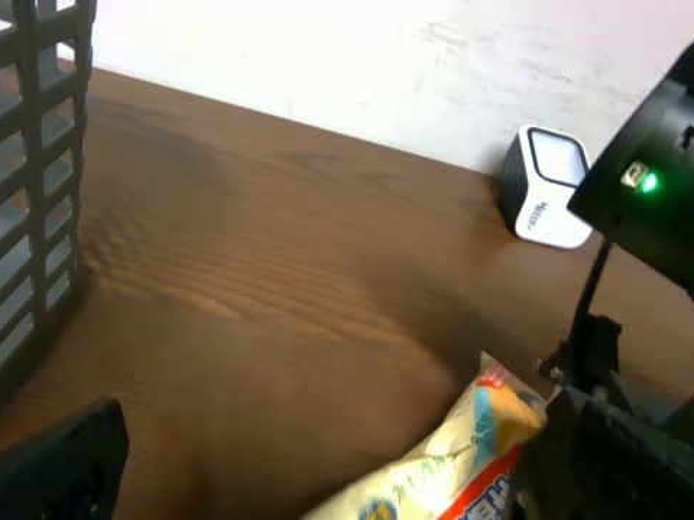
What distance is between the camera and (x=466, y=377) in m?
0.33

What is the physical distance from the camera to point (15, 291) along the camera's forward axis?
0.20m

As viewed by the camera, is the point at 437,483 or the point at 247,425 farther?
the point at 247,425

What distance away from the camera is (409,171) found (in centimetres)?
54.9

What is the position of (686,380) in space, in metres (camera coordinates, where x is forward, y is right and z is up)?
(0.391, 0.285, -0.102)

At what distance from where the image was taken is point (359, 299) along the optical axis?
1.163ft

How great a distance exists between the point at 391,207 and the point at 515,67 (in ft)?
0.75

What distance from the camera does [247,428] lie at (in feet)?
0.82

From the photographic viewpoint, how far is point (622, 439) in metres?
0.08

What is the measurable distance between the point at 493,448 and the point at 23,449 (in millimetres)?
213

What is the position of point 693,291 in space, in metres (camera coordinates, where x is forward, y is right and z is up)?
(0.134, 0.100, -0.009)

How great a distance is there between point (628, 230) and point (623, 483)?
3.20 inches

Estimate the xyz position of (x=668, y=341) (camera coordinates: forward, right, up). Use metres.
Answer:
(0.430, 0.297, -0.075)

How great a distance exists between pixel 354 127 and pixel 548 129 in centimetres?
23.6

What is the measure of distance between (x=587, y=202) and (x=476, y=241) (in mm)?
335

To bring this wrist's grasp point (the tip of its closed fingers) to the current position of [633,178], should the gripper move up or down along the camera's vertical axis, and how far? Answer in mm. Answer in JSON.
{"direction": "up", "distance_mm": 56}

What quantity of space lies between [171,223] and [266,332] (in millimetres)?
126

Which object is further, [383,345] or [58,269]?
[383,345]

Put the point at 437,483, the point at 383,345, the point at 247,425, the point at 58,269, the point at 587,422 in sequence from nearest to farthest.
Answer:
the point at 587,422 → the point at 437,483 → the point at 58,269 → the point at 247,425 → the point at 383,345

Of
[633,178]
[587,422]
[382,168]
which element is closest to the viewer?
[587,422]

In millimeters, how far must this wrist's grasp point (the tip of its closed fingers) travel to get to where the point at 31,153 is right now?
148

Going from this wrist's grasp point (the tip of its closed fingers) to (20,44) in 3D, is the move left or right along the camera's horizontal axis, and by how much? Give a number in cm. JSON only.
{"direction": "left", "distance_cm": 9.6}

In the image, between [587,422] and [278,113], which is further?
[278,113]

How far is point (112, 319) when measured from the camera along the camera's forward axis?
27.8 centimetres

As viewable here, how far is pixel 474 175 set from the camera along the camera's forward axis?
0.59 meters

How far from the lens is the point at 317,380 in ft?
0.94

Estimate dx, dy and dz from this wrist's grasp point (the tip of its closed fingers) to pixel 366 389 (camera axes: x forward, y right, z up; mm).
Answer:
(198, 13, -47)
